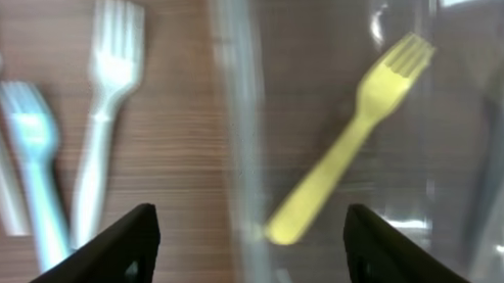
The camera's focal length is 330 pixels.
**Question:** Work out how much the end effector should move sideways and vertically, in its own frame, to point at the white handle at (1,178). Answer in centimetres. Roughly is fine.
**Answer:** left by 18; down by 8

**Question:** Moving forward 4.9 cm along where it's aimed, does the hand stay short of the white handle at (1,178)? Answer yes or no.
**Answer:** Yes.

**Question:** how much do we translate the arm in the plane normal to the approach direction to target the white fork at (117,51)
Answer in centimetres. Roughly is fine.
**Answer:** left by 9; up by 1

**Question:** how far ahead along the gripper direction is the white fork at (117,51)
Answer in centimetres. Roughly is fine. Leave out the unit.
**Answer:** 13

